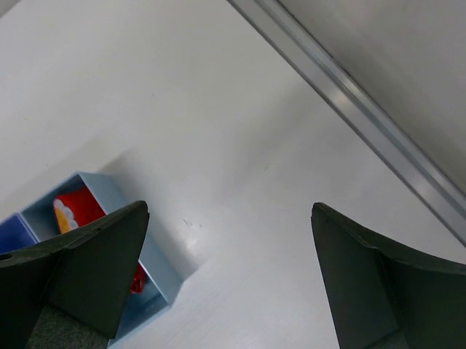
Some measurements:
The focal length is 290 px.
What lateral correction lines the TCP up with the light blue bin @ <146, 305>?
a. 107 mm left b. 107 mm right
a
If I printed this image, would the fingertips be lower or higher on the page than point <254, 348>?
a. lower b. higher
b
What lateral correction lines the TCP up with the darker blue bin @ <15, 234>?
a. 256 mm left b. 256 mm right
a
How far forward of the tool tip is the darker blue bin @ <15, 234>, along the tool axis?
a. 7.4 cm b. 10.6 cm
a
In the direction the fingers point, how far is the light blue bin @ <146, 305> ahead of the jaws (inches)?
0.6 in
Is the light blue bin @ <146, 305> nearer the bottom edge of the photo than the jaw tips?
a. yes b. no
a
